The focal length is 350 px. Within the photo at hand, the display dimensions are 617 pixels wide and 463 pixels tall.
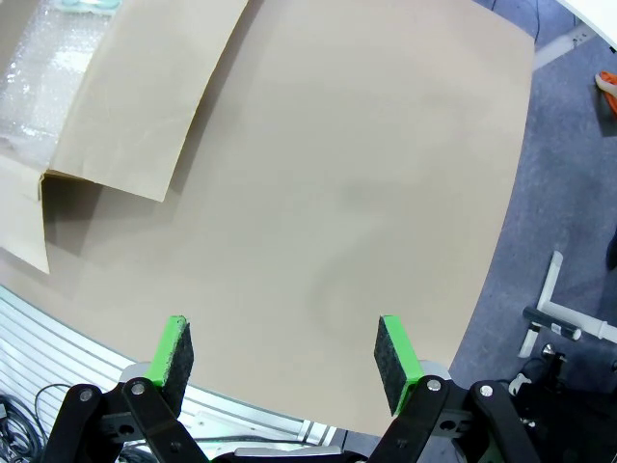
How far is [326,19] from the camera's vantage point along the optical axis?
0.365 m

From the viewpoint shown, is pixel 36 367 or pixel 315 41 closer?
pixel 315 41

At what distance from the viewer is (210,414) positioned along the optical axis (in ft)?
1.760

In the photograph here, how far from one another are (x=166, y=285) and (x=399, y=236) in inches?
10.71

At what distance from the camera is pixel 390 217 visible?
1.249ft

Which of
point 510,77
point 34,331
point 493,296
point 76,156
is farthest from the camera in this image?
point 493,296

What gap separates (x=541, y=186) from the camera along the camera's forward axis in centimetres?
129.7

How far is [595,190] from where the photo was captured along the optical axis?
131.6 centimetres

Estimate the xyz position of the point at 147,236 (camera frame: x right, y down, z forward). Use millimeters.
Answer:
(-187, -2, 372)

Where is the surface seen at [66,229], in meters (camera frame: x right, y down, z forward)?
(-0.309, -0.012, 0.367)

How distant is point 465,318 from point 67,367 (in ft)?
2.267

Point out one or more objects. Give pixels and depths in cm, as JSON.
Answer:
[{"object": "bare table", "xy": [366, 193], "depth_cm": 37.8}]

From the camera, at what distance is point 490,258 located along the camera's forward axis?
15.28 inches

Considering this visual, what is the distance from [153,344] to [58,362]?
354 mm

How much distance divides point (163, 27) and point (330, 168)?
23.9 centimetres

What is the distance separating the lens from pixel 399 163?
37.8 cm

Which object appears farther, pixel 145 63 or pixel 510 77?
pixel 510 77

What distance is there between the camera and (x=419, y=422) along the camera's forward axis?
0.253ft
